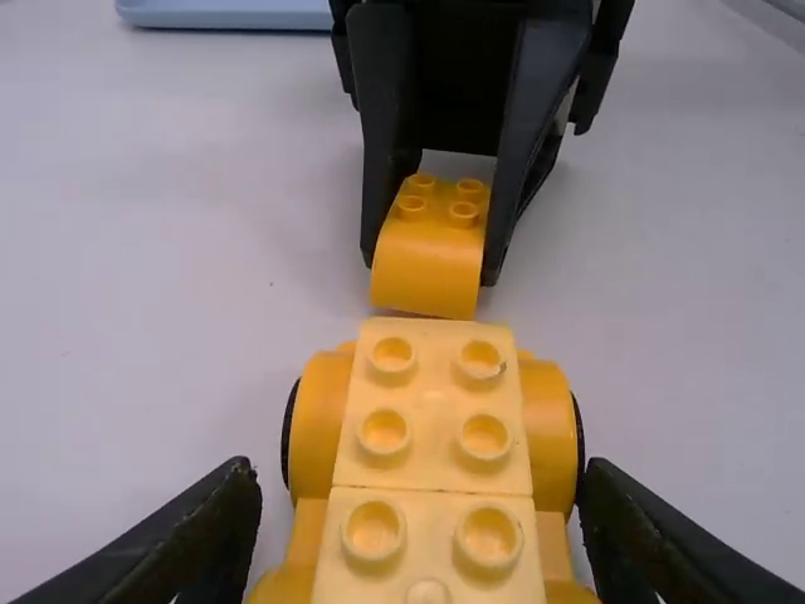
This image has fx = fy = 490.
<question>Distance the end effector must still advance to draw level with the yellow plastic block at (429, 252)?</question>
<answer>about 7 cm</answer>
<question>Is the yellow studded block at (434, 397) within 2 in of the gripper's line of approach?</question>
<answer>yes</answer>
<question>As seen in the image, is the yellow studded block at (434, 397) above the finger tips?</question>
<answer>yes</answer>
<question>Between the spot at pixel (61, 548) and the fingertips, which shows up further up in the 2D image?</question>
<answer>the fingertips</answer>
